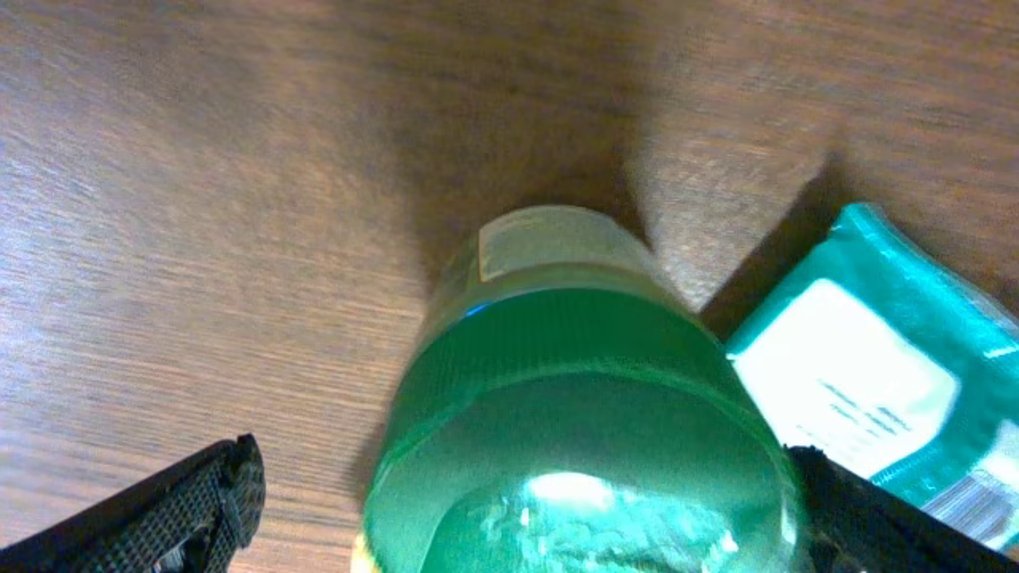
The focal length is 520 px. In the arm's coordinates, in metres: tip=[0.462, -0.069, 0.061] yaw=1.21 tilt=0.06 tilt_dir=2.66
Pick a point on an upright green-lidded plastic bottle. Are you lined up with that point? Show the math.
Upright green-lidded plastic bottle: at (575, 397)
Going straight down, the gripper lands at: (503, 474)
Error right in the picture ~ 0.010 m
Error up in the picture ~ 0.027 m
Picture right, in the arm's axes = (cos(yaw), sin(yaw)) = (cos(1.21), sin(1.21)) = (0.353, 0.936)
Picture up, in the arm's axes = (-sin(yaw), cos(yaw)) = (-0.936, 0.353)
Move = error right * picture right + error up * picture up = 0.010 * (0.353, 0.936) + 0.027 * (-0.936, 0.353) = (-0.022, 0.019) m
Target = tip + move = (0.462, -0.069) + (-0.022, 0.019) = (0.440, -0.050) m
Distance to move = sqrt((-0.022)**2 + 0.019**2) = 0.029 m
Lined up (within 0.02 m)? 0.029 >= 0.02, so no
